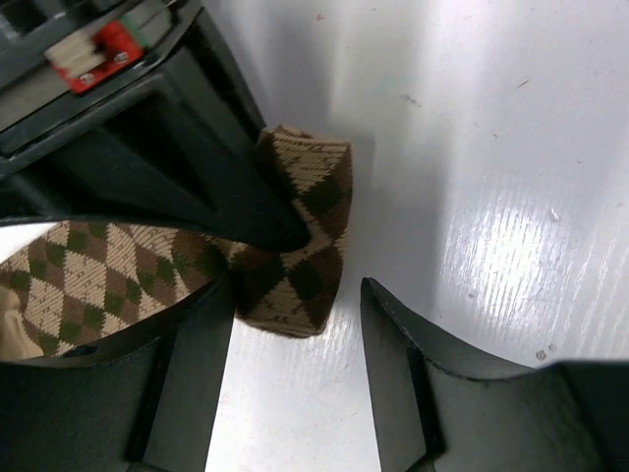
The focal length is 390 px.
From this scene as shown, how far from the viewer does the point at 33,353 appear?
0.694 ft

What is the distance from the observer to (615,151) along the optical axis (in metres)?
0.133

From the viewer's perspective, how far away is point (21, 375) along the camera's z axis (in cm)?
4.3

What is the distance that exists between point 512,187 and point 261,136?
0.311 ft

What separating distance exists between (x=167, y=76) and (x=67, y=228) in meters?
0.144

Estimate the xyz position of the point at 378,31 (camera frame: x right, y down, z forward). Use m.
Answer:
(0.025, -0.080, 0.148)

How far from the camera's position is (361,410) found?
6.94 inches

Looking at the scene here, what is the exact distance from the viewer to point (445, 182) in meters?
0.150

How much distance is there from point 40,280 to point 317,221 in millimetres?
162

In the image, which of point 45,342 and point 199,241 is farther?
point 45,342

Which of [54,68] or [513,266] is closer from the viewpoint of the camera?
[54,68]

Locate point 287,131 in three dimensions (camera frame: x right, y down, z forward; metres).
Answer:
(-0.009, -0.036, 0.129)

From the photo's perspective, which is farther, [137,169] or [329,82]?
[329,82]

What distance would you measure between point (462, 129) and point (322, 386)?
12.7cm

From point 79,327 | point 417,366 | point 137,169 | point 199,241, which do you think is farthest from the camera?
point 79,327

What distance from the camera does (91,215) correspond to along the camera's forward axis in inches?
4.75

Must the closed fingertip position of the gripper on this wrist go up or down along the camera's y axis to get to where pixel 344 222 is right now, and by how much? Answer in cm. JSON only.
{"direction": "up", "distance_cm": 2.3}

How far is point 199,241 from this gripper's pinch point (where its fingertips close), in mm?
50

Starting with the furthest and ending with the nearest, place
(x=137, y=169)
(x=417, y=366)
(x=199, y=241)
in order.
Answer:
1. (x=199, y=241)
2. (x=137, y=169)
3. (x=417, y=366)

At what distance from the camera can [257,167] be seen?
12.2cm

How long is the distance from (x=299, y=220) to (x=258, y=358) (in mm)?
84

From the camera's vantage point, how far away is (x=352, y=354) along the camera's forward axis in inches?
6.80

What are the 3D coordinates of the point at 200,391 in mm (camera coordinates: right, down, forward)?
(-31, 42, 105)

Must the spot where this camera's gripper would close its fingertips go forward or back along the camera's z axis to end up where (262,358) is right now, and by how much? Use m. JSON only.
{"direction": "forward", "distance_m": 0.037}

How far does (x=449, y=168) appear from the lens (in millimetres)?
149

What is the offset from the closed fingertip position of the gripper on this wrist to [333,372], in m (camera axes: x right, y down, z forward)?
(0.015, 0.044, 0.027)
